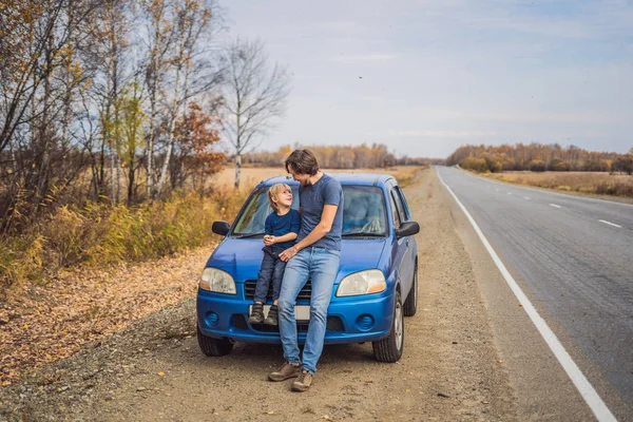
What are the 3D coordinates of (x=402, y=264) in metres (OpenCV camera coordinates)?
(0.86, 0.53, 5.79)

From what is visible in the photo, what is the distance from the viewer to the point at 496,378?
15.4 feet

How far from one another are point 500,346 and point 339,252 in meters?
1.97

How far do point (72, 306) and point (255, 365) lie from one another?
12.8 feet

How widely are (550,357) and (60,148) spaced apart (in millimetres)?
11617

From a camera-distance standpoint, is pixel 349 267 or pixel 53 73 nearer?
pixel 349 267

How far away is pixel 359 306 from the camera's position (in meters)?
4.74

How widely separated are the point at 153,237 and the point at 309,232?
7.53 metres

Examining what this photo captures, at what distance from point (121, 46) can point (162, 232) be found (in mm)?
8998

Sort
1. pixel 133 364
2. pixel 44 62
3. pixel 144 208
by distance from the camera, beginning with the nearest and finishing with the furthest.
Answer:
pixel 133 364
pixel 44 62
pixel 144 208

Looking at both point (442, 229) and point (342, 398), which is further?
point (442, 229)

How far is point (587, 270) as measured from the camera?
374 inches

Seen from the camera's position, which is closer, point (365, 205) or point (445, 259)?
point (365, 205)

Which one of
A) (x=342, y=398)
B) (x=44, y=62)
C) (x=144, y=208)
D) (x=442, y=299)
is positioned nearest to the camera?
(x=342, y=398)

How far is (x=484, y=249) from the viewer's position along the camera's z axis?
1218 centimetres

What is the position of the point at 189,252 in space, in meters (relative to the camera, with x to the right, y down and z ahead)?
(-2.57, 0.84, 11.77)

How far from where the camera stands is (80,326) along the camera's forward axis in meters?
6.91

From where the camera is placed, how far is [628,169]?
41.0 metres

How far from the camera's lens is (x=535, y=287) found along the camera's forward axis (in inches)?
327

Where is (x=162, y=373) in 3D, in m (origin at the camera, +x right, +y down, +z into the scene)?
(-1.30, 1.38, 4.94)

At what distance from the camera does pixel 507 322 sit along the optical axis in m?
6.50

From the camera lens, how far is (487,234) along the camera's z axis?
14648 mm

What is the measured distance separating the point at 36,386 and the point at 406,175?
217 ft
